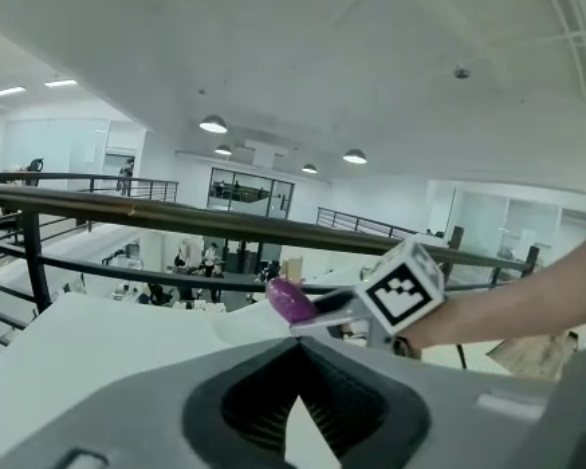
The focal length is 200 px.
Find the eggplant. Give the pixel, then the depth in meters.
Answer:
(287, 299), 0.292 meters

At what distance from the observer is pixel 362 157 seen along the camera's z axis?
4346 mm

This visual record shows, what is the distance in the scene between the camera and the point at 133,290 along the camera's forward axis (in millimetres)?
4384

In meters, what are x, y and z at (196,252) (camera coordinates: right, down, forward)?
(-3.403, 0.619, 6.747)

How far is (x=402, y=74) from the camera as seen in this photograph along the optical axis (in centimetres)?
269.6

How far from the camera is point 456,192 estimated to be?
4484 millimetres

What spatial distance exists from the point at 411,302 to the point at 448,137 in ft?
16.50

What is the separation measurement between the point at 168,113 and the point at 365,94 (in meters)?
4.39

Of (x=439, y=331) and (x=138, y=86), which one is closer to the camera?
(x=439, y=331)

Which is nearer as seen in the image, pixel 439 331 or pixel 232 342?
pixel 439 331

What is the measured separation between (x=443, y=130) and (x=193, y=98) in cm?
583.4

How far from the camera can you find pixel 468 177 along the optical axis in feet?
10.87

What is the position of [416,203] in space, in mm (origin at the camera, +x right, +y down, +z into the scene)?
(3192, -845, 4726)

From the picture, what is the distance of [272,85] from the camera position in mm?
3809

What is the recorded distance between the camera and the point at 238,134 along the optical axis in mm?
6148

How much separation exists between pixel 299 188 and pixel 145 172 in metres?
5.05

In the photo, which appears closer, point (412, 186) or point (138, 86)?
point (138, 86)

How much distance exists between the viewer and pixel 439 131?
3577 mm
